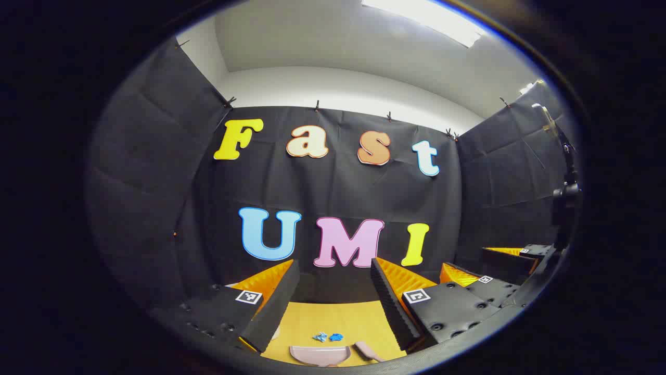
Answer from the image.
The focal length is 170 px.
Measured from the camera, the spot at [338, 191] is 0.694 m away.
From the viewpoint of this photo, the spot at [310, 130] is 0.730 m away.
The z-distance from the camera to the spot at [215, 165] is 0.639 m.
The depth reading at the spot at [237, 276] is 0.563 m.
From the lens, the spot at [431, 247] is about 0.711 m away.
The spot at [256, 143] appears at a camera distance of 0.684 m.
